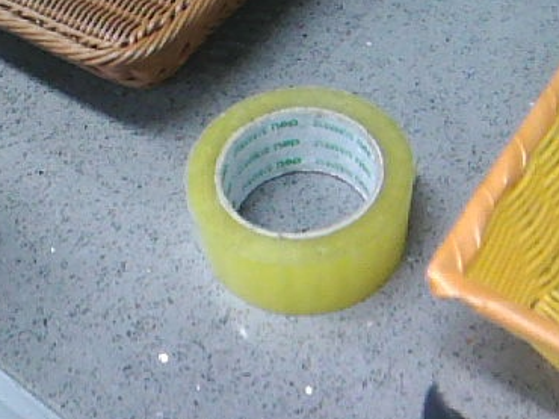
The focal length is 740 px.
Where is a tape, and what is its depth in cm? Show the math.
Pixel: (284, 132)
Opposite edges: (300, 88), (300, 313)
Size in pixels = 313 - 88 = 225 px
Actual size: about 11.7 cm
Depth = focal length * actual size / size in pixels = 740 * 11.7 / 225 = 38.5 cm
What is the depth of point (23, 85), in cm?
47.6
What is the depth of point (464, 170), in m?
0.410
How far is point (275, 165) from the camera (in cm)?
41.2
